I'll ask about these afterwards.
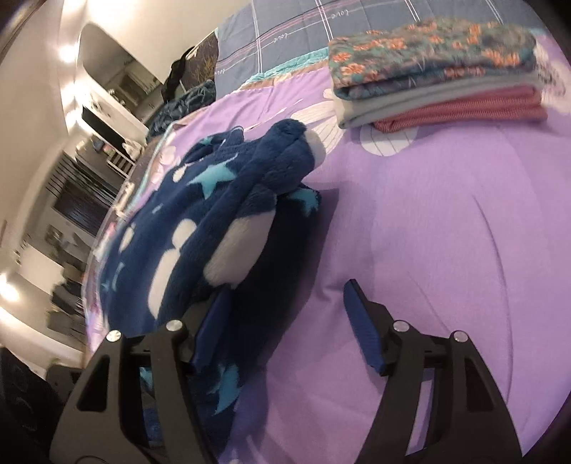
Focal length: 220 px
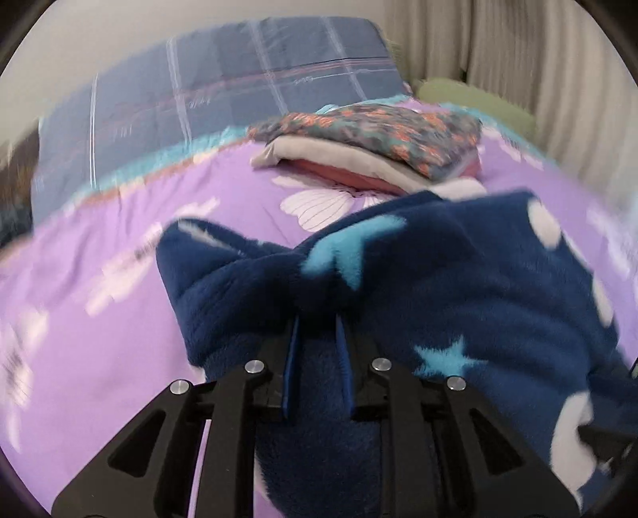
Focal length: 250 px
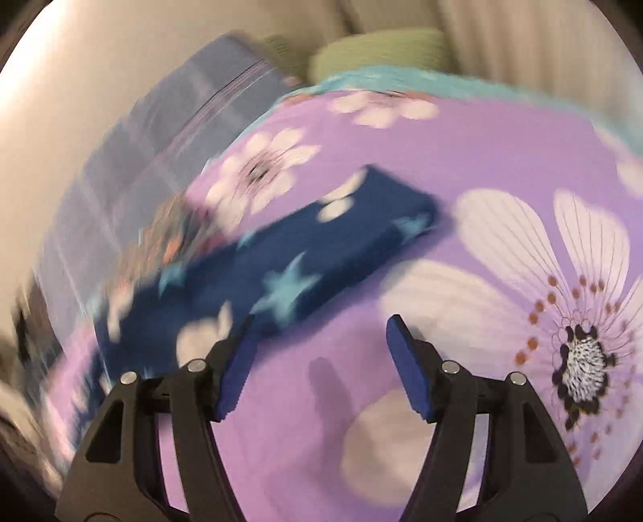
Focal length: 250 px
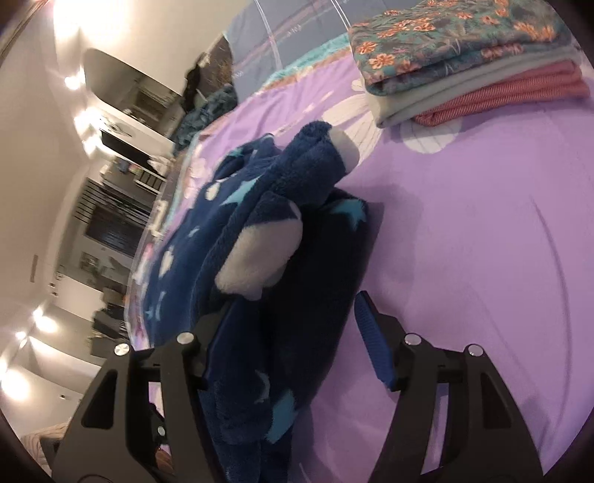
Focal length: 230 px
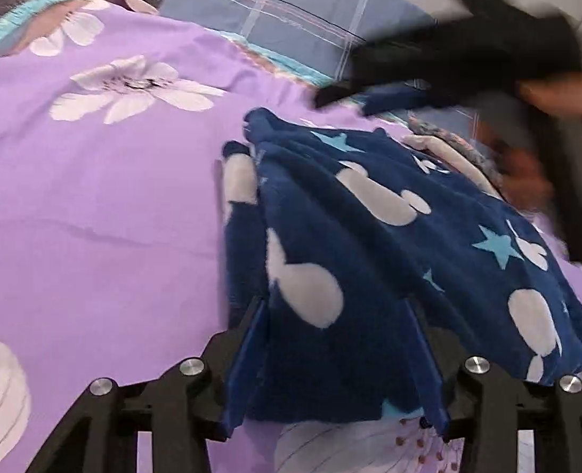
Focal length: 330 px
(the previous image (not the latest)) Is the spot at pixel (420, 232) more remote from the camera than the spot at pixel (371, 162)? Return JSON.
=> {"estimate": false}
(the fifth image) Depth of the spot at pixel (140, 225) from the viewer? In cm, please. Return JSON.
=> {"estimate_cm": 19.3}
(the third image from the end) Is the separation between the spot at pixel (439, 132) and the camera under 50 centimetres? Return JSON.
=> {"estimate": true}
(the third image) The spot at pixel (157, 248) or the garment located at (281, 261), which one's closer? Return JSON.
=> {"estimate": "garment located at (281, 261)"}
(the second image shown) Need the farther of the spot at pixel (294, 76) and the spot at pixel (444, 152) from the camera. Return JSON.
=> {"estimate": "spot at pixel (294, 76)"}
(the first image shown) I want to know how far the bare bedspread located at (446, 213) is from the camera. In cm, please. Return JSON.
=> {"estimate_cm": 9.4}
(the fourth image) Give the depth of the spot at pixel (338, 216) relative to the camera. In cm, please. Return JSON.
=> {"estimate_cm": 12.7}
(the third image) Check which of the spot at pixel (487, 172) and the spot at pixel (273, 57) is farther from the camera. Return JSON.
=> {"estimate": "spot at pixel (273, 57)"}
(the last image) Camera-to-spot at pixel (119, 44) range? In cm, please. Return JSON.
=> {"estimate_cm": 42.0}
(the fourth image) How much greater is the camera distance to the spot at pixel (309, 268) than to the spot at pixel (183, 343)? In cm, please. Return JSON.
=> {"estimate_cm": 5.2}
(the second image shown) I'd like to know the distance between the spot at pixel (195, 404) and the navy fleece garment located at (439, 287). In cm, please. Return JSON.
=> {"estimate_cm": 10.6}
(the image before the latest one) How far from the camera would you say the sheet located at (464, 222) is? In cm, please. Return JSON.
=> {"estimate_cm": 9.2}
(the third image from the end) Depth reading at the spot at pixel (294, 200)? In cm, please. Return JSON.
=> {"estimate_cm": 30.6}
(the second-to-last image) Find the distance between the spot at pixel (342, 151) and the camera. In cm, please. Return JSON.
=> {"estimate_cm": 10.7}
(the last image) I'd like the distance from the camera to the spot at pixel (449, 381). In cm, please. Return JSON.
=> {"estimate_cm": 7.1}
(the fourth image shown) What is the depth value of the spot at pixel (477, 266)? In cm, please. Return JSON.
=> {"estimate_cm": 8.0}
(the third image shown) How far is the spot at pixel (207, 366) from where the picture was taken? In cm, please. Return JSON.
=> {"estimate_cm": 7.1}
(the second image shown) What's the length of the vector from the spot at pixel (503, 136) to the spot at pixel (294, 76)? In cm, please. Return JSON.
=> {"estimate_cm": 69.3}
